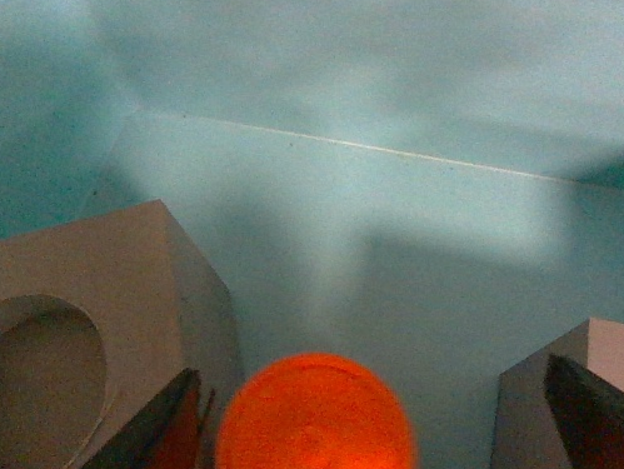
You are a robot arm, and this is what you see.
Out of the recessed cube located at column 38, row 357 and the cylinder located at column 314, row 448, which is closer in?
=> the cylinder
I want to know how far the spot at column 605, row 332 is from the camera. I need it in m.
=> around 0.125 m
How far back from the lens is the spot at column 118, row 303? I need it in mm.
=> around 133 mm
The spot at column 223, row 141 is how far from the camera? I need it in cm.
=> around 26.1 cm
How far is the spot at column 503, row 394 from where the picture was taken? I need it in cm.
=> around 18.7 cm
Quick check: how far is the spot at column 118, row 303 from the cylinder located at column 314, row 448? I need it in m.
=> around 0.065 m
